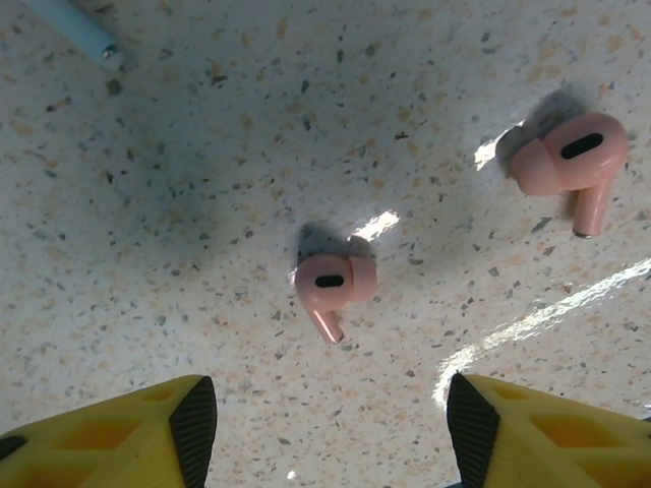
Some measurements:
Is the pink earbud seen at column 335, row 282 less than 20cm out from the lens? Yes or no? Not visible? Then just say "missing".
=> yes
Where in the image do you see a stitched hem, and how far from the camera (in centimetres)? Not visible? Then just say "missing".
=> missing
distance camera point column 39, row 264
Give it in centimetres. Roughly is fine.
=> 12
